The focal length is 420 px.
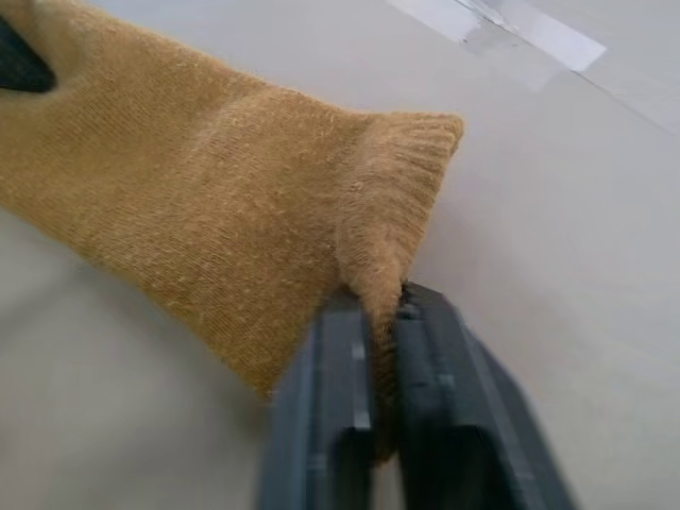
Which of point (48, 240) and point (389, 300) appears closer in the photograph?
point (389, 300)

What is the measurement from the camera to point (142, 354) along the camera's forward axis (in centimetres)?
10.3

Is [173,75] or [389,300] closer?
[389,300]

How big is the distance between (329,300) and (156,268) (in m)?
0.04

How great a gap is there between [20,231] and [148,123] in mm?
47

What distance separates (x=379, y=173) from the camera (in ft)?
0.31

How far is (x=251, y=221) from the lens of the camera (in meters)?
0.10

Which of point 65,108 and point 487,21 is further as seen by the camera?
point 487,21

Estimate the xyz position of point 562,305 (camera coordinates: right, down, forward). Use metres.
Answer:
(0.063, 0.014, 0.114)

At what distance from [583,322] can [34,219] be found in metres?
0.15

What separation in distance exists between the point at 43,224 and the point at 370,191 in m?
0.09

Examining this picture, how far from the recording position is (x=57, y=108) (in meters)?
0.13

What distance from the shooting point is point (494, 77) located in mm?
165

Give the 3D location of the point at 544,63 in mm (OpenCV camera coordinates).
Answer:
(89, -81, 175)

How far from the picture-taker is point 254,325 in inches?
3.57

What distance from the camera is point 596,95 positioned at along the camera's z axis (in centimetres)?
16.9

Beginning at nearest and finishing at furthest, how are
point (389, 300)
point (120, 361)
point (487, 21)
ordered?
1. point (389, 300)
2. point (120, 361)
3. point (487, 21)

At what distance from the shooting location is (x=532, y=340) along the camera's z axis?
10.7 cm

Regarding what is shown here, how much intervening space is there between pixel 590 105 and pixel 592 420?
0.12 metres

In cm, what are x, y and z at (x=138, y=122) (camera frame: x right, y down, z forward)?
(-5.8, -4.0, 12.5)

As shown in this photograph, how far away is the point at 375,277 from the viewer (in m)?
0.08

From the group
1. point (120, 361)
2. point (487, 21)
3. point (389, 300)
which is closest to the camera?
point (389, 300)
